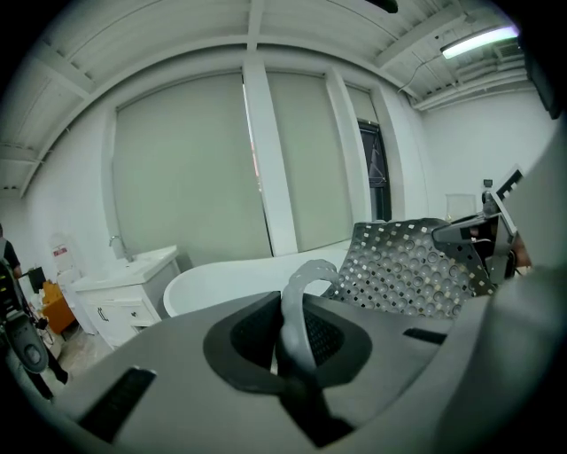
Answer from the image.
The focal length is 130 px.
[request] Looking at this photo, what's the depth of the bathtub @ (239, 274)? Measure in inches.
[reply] 39.1 in
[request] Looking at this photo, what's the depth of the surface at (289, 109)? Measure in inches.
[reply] 45.0 in
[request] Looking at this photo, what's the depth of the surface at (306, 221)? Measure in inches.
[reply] 53.7 in
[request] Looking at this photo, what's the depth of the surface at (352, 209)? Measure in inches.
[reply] 57.8 in
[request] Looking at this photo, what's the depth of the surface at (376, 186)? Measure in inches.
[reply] 66.9 in
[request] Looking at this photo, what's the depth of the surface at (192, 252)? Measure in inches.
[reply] 43.2 in
